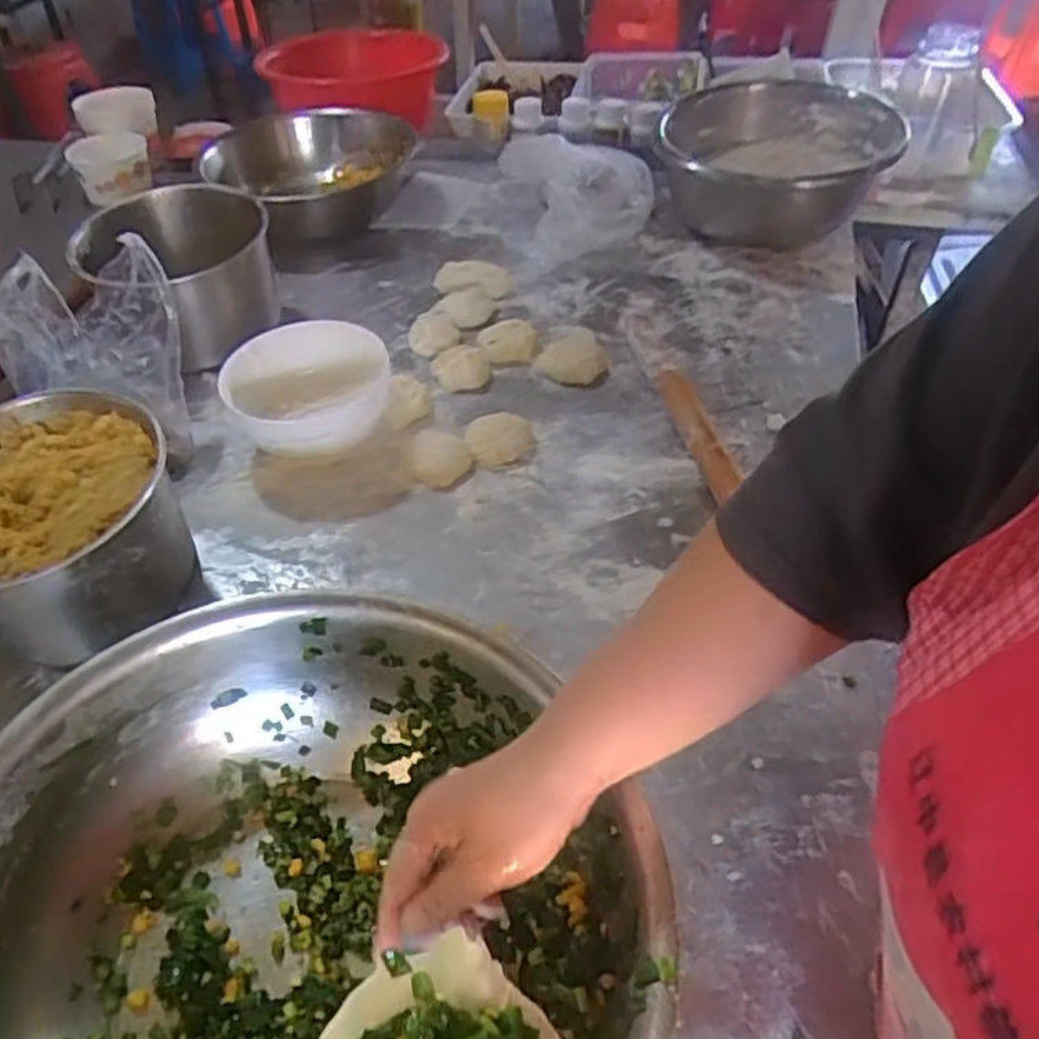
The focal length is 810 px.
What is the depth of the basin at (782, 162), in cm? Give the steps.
Edges: (655, 144), (907, 144)
Real size ≈ 32.1 cm
Size in the image = 907 − 655 = 252 px
Distance from the camera = focal length × real size ÷ size in the image = 810 × 32.1 ÷ 252 = 103.2 cm
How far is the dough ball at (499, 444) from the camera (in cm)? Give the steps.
Edges: (464, 441), (535, 441)
Real size ≈ 6.9 cm
Size in the image = 535 − 464 = 71 px
Distance from the camera = focal length × real size ÷ size in the image = 810 × 6.9 ÷ 71 = 78.7 cm
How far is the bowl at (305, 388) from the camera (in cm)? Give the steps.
Edges: (218, 388), (390, 388)
Real size ≈ 16.8 cm
Size in the image = 390 − 218 = 172 px
Distance from the camera = focal length × real size ÷ size in the image = 810 × 16.8 ÷ 172 = 79.1 cm
